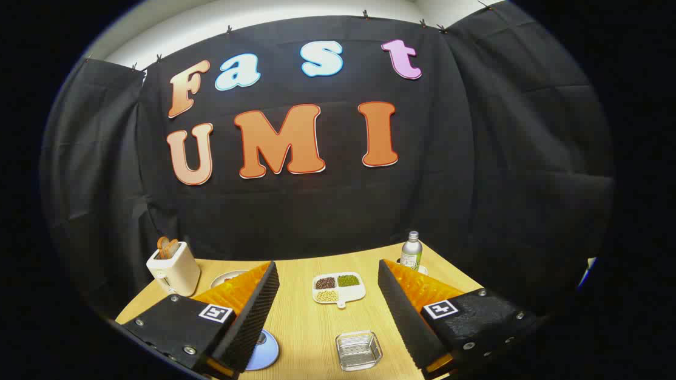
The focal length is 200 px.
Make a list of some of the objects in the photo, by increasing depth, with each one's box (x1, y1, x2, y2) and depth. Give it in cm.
1. clear plastic bottle: [401, 231, 422, 270], 45.0 cm
2. white divided plate: [311, 272, 366, 308], 46.1 cm
3. orange letter: [168, 60, 210, 118], 69.3 cm
4. blue letter: [215, 53, 261, 91], 70.3 cm
5. blue letter: [300, 41, 343, 77], 71.8 cm
6. orange letter: [167, 123, 213, 185], 73.1 cm
7. pink letter: [381, 39, 421, 80], 73.7 cm
8. orange letter: [234, 104, 325, 179], 75.0 cm
9. orange letter: [358, 101, 398, 167], 78.4 cm

